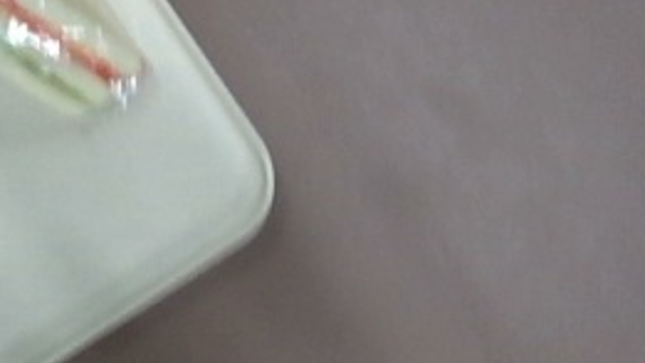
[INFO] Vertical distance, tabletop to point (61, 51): 3.4 cm.
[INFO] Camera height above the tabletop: 47.1 cm.
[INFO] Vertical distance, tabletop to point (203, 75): 0.0 cm.
